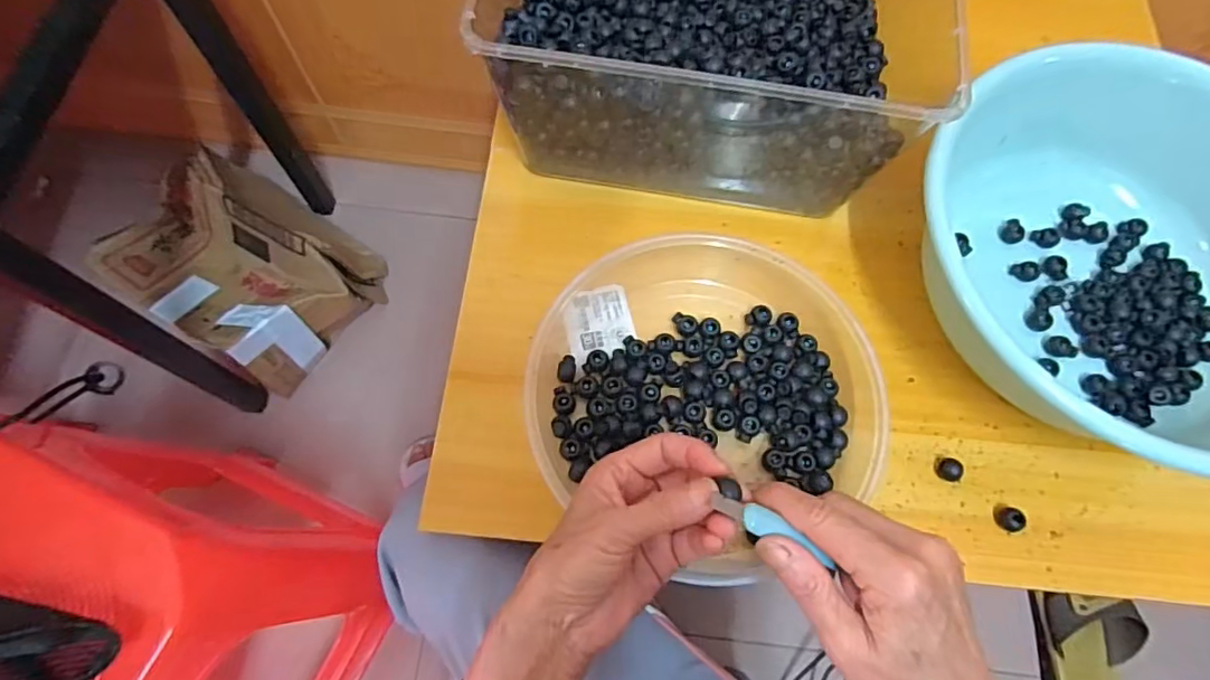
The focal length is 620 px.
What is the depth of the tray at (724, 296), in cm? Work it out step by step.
Edge pixels: (522, 410), (889, 410)
Physical span ≈ 24.6 cm
Span in pixels = 889 - 522 = 367 px
Distance from the camera = focal length · physical span / span in pixels = 620 · 24.6 / 367 = 41.6 cm
